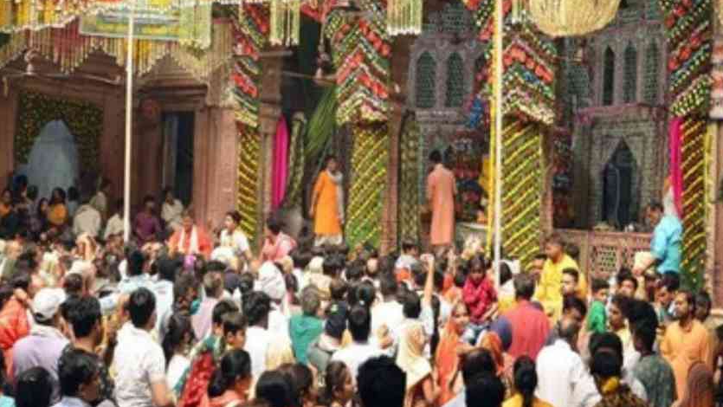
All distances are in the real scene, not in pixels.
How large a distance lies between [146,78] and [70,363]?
1373cm

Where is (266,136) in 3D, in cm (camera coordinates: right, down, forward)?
(-129, -91, 1581)

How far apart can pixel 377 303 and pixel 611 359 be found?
8.63 ft

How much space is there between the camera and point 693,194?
1106cm

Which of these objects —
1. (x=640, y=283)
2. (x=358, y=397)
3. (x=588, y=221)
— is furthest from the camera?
(x=588, y=221)

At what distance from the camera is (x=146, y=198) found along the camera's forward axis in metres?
16.2

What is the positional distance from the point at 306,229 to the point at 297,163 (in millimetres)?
966

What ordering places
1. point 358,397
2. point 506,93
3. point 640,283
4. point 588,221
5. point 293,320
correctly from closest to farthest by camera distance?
1. point 358,397
2. point 293,320
3. point 640,283
4. point 506,93
5. point 588,221

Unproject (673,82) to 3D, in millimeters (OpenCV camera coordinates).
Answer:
(2932, -1139, 11129)

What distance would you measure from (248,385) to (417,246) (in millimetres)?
9403

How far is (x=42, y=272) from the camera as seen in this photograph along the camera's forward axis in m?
8.69

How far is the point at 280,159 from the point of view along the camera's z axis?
1621 centimetres

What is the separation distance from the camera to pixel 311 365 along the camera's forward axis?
5643 millimetres

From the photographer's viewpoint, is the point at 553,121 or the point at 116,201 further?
the point at 116,201

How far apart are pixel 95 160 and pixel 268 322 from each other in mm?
12266

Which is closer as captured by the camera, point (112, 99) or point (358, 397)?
point (358, 397)

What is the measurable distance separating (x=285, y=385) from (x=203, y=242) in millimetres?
9322

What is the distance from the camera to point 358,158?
14.3 metres

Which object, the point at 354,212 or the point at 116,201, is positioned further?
the point at 116,201

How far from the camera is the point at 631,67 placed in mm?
15955

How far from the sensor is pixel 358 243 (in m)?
14.3

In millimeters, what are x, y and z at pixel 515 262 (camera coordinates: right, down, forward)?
(1551, 596, 11907)

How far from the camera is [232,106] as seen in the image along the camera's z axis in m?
15.7
